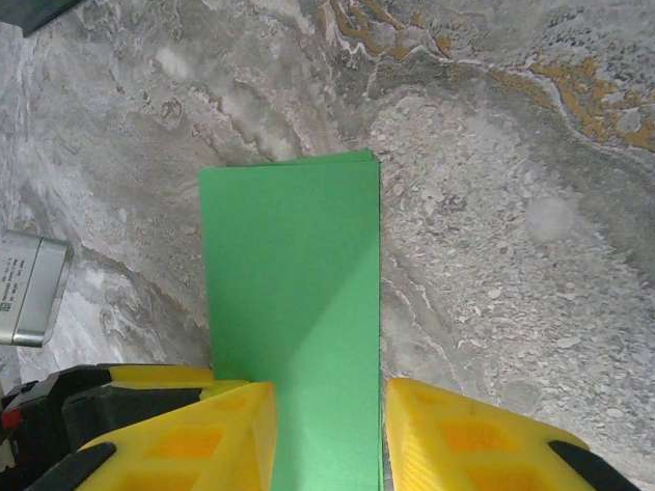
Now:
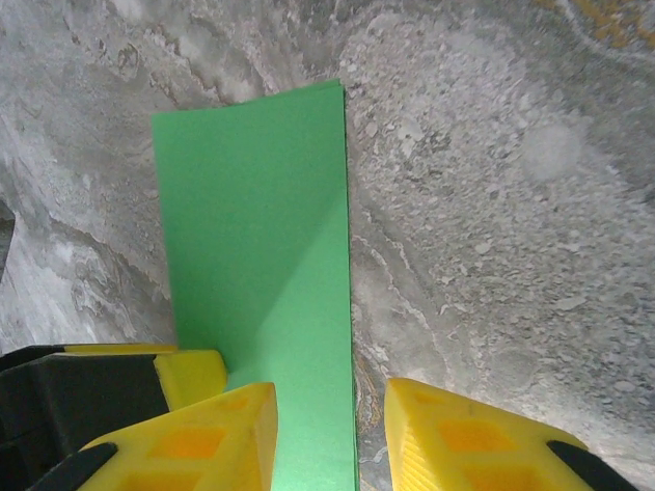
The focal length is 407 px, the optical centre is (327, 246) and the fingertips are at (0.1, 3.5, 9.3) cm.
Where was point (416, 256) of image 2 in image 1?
[436, 298]
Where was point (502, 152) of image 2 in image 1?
[510, 215]
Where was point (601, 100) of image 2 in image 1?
[589, 181]
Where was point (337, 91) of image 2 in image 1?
[374, 162]
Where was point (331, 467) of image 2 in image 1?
[356, 490]
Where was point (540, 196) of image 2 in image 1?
[541, 253]
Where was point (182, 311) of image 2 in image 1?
[216, 342]
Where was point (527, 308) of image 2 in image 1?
[532, 345]
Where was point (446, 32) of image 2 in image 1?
[463, 116]
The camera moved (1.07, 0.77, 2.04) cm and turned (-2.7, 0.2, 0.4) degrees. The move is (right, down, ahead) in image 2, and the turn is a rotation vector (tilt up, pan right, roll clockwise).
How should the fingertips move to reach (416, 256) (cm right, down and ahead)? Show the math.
In image 1: (436, 298)
Lens distortion: small
Corrected for the turn = (436, 298) rotated by (2.7, -0.2, -0.4) degrees = (434, 278)
Parallax in y = 278 - 256 = 22 px
Pixels from centre = 278 - 246 = 32 px
Depth = (focal length · move down - pixels from centre · move ahead) / parallax = (407 · 0.77 - 32 · 2.04) / 22 = (313.39 - 65.28) / 22 = 248.11 / 22 = 11.3 cm
Right of the camera = (x - centre x) · depth / focal length = (416 - 327) · 11.3 / 407 = 2.5 cm
Down from the camera = (y - centre y) · depth / focal length = (256 - 246) · 11.3 / 407 = 0.3 cm
From the fingertips = (right, down, depth) - fingertips = (2.5, 0.3, 11.3) - (0.1, 3.5, 9.3) = (2.4, -3.2, 2.0) cm
Between the fingers? no
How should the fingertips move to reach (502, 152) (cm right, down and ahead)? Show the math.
In image 1: (510, 215)
Lens distortion: small
Corrected for the turn = (510, 215) rotated by (2.7, -0.2, -0.4) degrees = (509, 194)
Parallax in y = 194 - 152 = 42 px
Pixels from centre = 194 - 246 = -52 px
Depth = (focal length · move down - pixels from centre · move ahead) / parallax = (407 · 0.77 - (-52) · 2.04) / 42 = (313.39 - (-106.08)) / 42 = 419.47 / 42 = 10.0 cm
Right of the camera = (x - centre x) · depth / focal length = (502 - 327) · 10.0 / 407 = 4.3 cm
Down from the camera = (y - centre y) · depth / focal length = (152 - 246) · 10.0 / 407 = -2.3 cm
From the fingertips = (right, down, depth) - fingertips = (4.3, -2.3, 10.0) - (0.1, 3.5, 9.3) = (4.2, -5.8, 0.7) cm
Between the fingers? no
